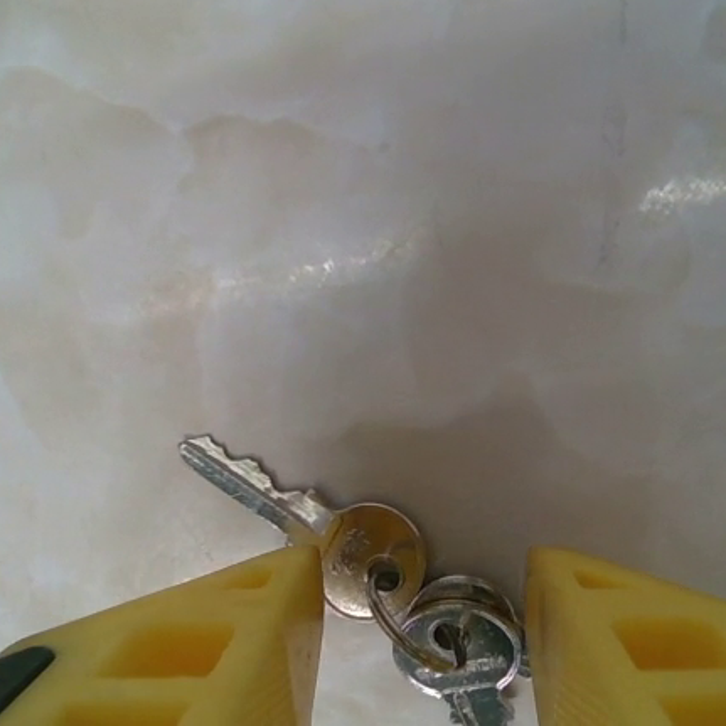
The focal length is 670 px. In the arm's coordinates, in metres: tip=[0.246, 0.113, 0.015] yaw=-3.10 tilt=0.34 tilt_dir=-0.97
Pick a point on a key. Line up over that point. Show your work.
Key: at (354, 536)
Where the gripper would land: (432, 554)
Gap right in the picture ≈ -0.012 m
Gap up in the picture ≈ 0.002 m
Picture right, in the arm's axes = (cos(yaw), sin(yaw)) = (cos(-3.10), sin(-3.10)) = (-0.999, -0.042)
Picture up, in the arm's axes = (-sin(yaw), cos(yaw)) = (0.042, -0.999)
Move = gap right × picture right + gap up × picture up = -0.012 × (-0.999, -0.042) + 0.002 × (0.042, -0.999) = (0.012, -0.001) m
Goal = tip + move = (0.246, 0.113) + (0.012, -0.001) = (0.258, 0.112) m
Length of the move = √(0.012² + (-0.001)²) = 0.012 m
Lined up before the move (within 0.02 m)? 0.012 < 0.02, so yes
